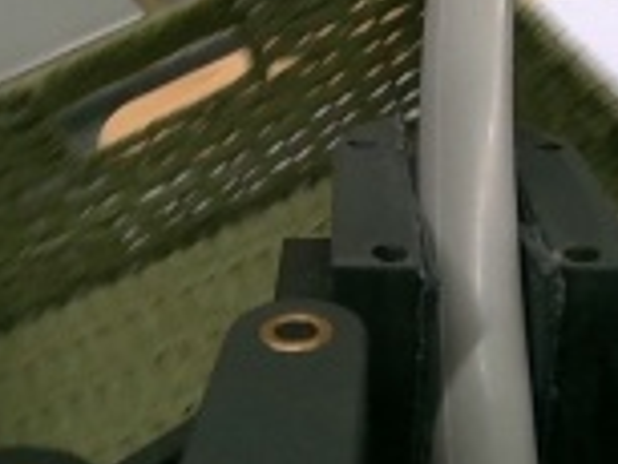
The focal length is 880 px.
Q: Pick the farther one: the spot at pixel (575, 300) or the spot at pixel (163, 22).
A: the spot at pixel (163, 22)
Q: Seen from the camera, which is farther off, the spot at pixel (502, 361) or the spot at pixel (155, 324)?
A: the spot at pixel (155, 324)
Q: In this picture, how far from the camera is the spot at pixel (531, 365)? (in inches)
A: 3.3 in
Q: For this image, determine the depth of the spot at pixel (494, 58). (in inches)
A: 3.6 in
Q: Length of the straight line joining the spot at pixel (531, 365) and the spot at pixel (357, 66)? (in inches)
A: 11.9 in
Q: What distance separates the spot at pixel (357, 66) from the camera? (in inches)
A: 14.8 in
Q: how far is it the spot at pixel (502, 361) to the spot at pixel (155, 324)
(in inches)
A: 12.2 in
